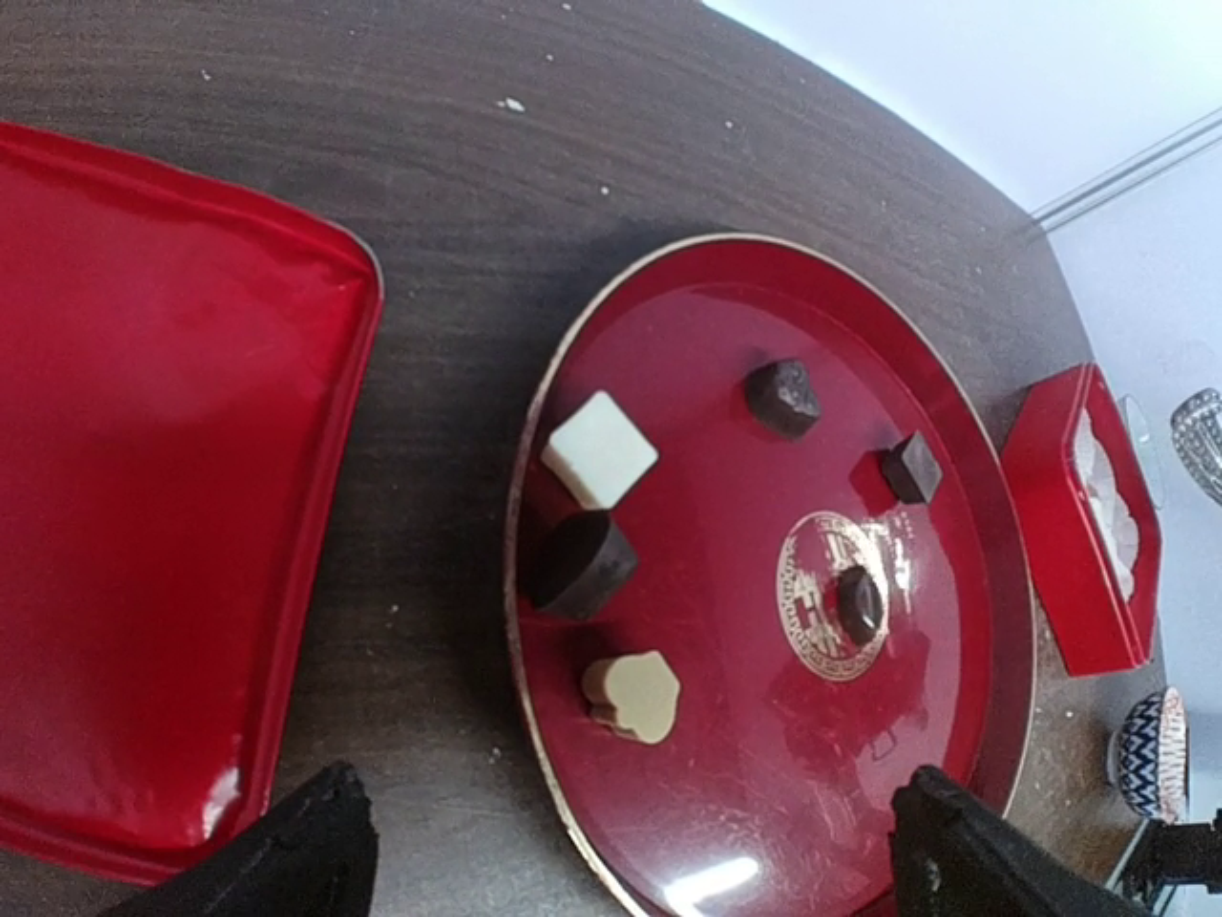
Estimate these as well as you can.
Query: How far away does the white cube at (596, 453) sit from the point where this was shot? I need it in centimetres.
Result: Looks like 18.7 cm.
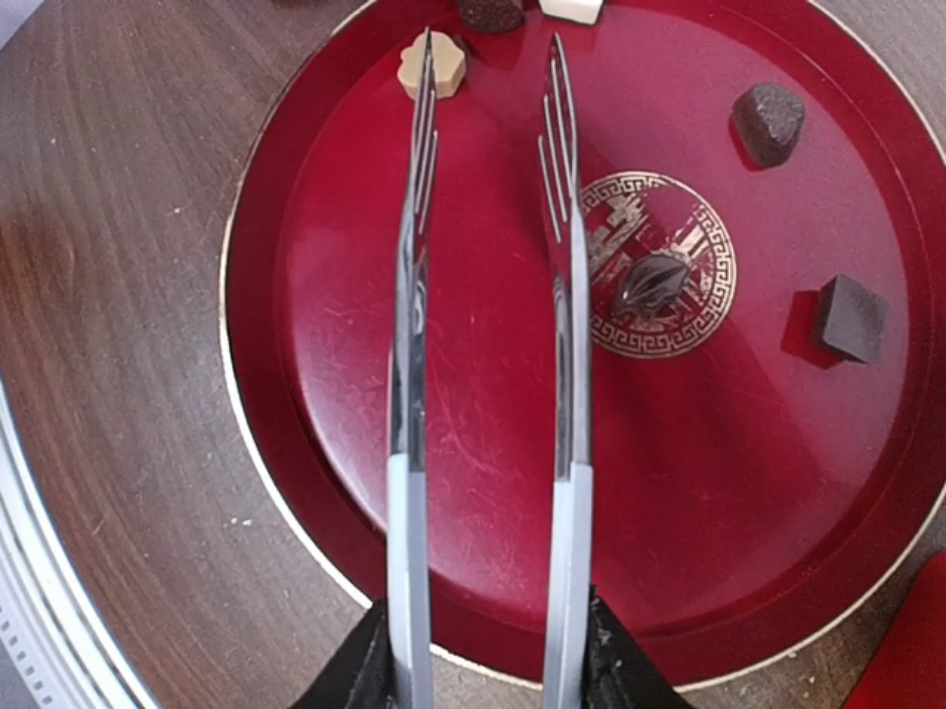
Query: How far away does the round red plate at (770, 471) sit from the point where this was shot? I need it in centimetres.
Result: Looks like 16.1 cm.
